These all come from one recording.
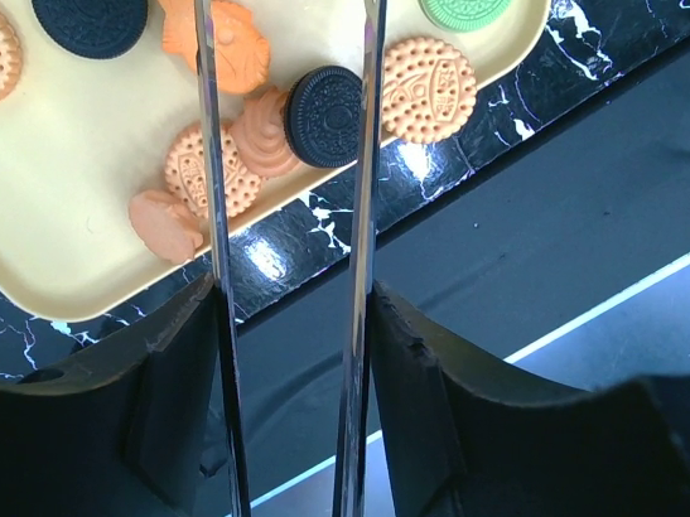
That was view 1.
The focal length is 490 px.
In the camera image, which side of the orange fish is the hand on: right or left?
Right.

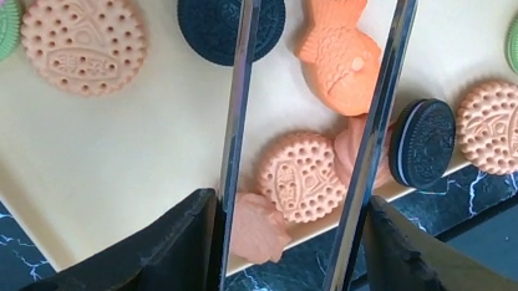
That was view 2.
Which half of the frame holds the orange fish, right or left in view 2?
Right.

